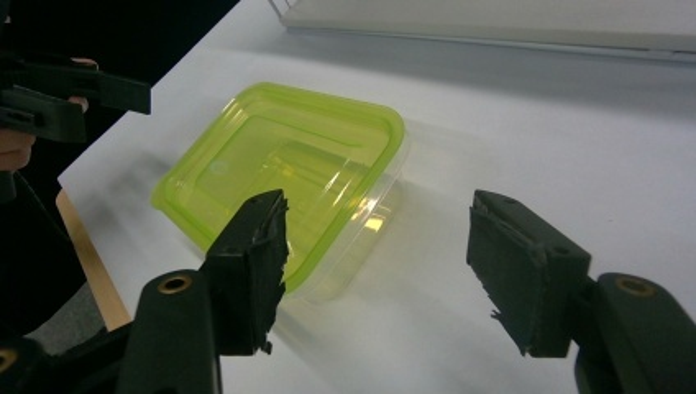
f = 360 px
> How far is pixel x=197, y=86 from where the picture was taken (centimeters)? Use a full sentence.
Along the camera's viewing axis, pixel x=197, y=86 is 41.8 centimeters out.
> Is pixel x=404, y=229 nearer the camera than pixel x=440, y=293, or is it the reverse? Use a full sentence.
When pixel x=404, y=229 and pixel x=440, y=293 are compared by distance to the camera, the closer is pixel x=440, y=293.
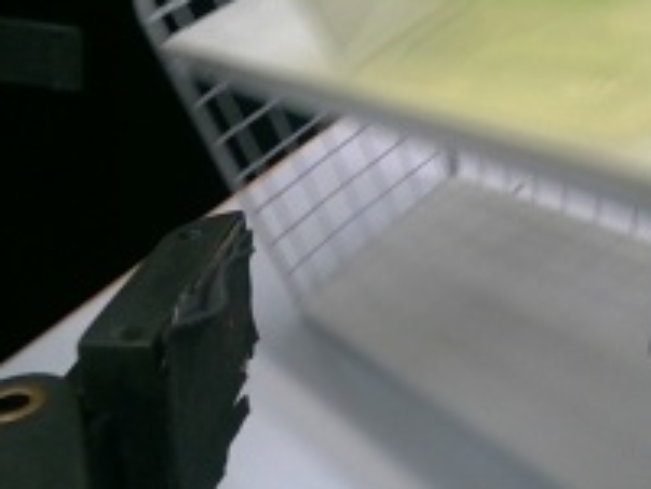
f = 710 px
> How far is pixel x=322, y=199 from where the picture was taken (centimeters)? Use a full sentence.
Along the camera's viewing axis, pixel x=322, y=199 is 55.0 centimeters out.
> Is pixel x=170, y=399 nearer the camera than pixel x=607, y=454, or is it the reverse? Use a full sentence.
When pixel x=170, y=399 and pixel x=607, y=454 are compared by distance to the camera, the closer is pixel x=170, y=399.
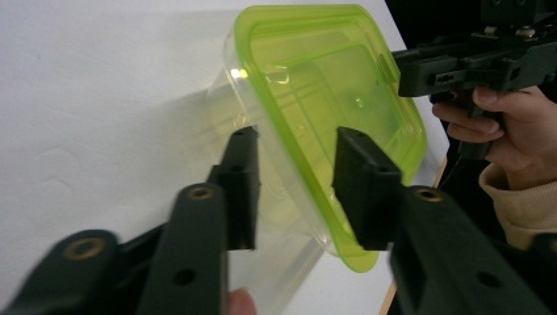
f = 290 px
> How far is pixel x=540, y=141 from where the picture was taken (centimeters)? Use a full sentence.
Along the camera's viewing axis, pixel x=540, y=141 is 23.1 centimeters out.
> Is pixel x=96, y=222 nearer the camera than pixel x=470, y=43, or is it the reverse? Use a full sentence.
When pixel x=96, y=222 and pixel x=470, y=43 are compared by distance to the camera, the closer is pixel x=96, y=222.
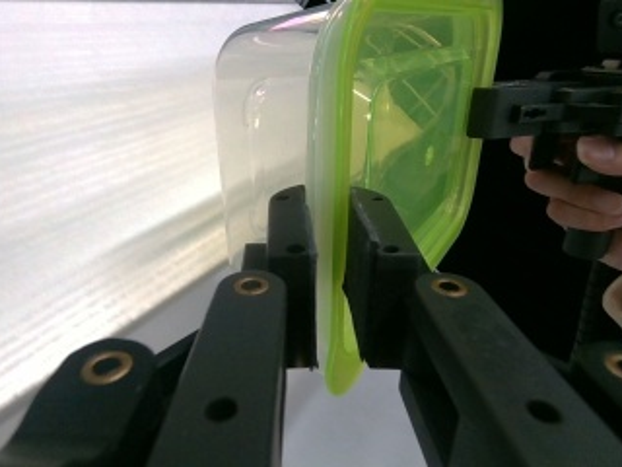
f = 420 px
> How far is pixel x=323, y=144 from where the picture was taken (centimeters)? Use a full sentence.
Along the camera's viewing axis, pixel x=323, y=144 is 10.5 centimeters out.
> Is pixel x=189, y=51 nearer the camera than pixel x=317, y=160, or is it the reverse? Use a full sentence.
When pixel x=189, y=51 and pixel x=317, y=160 are compared by distance to the camera, the closer is pixel x=317, y=160.
